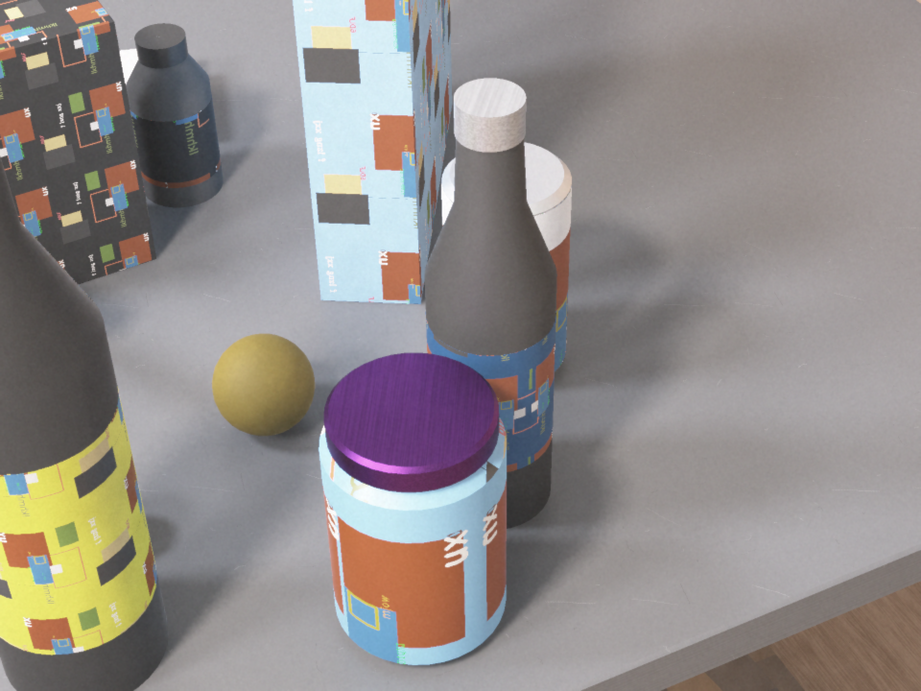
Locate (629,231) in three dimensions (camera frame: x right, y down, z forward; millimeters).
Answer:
(103, -69, 975)

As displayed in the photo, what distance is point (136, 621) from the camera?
0.704m

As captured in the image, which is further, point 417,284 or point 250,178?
point 250,178

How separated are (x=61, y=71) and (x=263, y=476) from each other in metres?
0.243

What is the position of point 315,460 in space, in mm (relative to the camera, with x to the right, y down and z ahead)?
(-75, 59, 833)

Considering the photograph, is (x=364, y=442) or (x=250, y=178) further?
(x=250, y=178)

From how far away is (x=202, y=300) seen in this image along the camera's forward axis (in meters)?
0.932

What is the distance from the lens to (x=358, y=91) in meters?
0.834

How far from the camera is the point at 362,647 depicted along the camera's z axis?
73.2 centimetres

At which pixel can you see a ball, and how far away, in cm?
[263,384], 81.1 cm

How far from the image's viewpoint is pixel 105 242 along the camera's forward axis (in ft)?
3.071

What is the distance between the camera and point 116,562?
675mm

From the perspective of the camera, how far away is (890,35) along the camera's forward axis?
114.3 centimetres

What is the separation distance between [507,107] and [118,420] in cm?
20.3

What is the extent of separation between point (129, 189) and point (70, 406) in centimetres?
33.4

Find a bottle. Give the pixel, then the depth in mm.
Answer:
(498,285), 698 mm

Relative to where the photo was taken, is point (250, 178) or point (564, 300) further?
point (250, 178)

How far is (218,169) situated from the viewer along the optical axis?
3.299 ft

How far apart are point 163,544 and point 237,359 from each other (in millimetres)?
100
